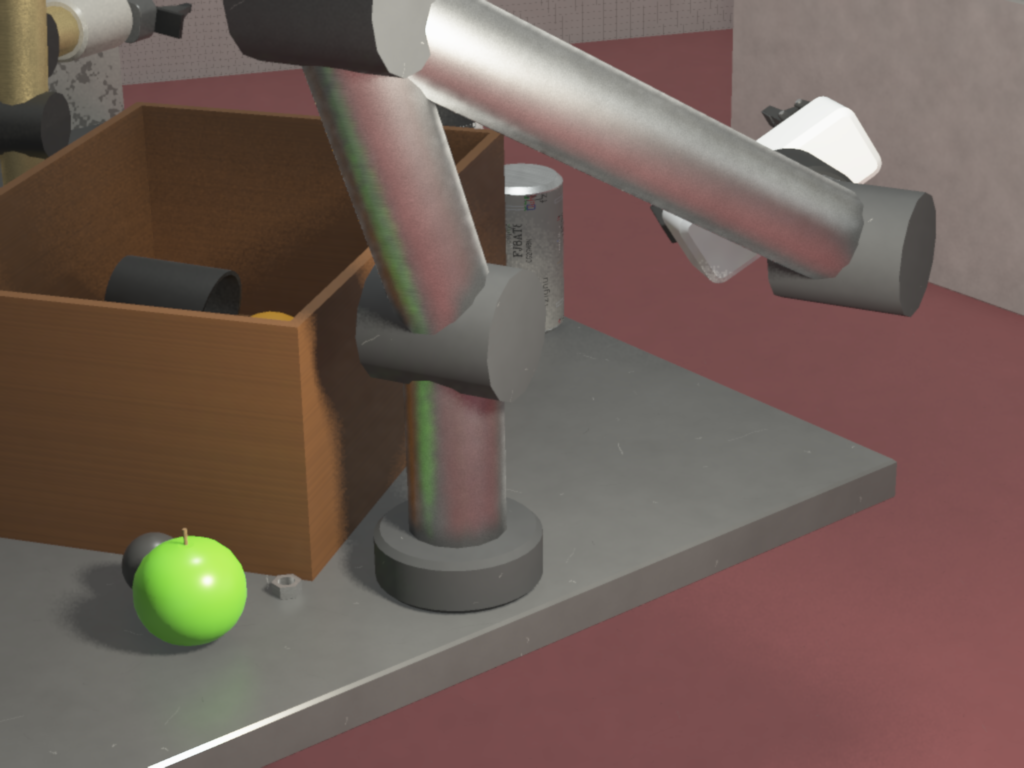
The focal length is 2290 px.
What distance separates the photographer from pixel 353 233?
1.764 meters

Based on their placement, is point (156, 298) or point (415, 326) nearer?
point (415, 326)

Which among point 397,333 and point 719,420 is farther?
point 719,420

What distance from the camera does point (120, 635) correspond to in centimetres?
136.3

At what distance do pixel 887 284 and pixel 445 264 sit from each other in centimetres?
30.1

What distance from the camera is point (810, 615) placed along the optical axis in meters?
2.698

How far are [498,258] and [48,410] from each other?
419 millimetres

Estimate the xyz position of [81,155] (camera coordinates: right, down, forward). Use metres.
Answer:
(-0.318, -0.169, 1.691)

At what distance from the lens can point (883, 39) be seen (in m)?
3.610

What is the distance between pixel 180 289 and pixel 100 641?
304 mm

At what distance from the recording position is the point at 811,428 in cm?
161.5

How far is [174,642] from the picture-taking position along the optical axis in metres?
1.334

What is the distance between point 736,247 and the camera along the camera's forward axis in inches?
62.48

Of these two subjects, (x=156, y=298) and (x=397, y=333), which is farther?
(x=156, y=298)

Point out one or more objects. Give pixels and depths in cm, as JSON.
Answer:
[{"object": "nut", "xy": [286, 586], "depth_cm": 139.7}]

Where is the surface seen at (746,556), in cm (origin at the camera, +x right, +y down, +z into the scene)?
(15.3, 11.3, 149.5)

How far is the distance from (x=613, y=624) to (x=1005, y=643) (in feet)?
1.480

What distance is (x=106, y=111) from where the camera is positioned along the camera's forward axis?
7.592 feet
